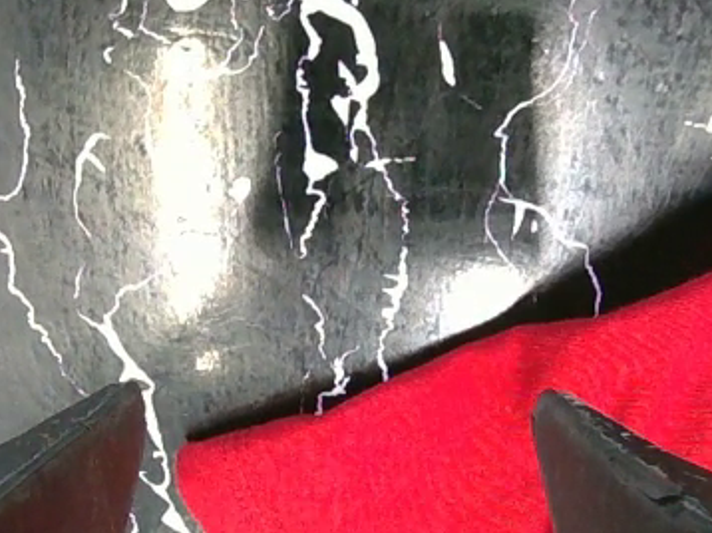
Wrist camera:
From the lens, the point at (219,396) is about 0.219 m away.
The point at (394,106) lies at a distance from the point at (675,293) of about 0.079 m.
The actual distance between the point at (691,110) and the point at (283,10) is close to 0.099 m.
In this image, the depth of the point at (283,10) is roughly 0.182 m.
